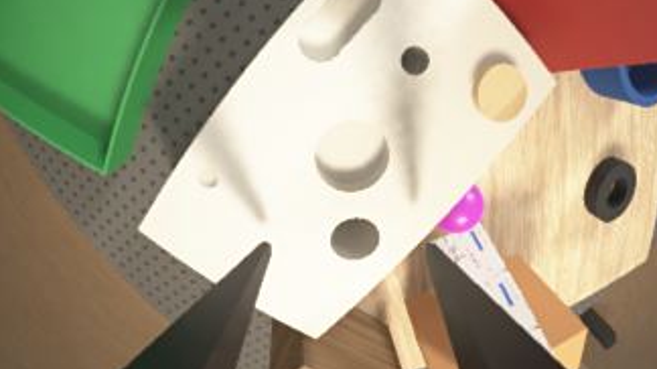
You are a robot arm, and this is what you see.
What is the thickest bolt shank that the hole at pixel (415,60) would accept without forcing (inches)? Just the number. 0.5
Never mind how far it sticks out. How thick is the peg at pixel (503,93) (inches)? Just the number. 1.1
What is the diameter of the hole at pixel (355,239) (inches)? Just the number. 1.0
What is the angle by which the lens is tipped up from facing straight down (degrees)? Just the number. 22
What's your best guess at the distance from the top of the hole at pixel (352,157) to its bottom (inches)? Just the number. 0.4
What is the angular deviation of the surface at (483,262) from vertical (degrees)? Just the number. 24
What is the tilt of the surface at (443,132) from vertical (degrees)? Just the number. 90
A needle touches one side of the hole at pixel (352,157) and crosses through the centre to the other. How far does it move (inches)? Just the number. 1.4
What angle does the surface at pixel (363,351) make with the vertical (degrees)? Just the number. 0
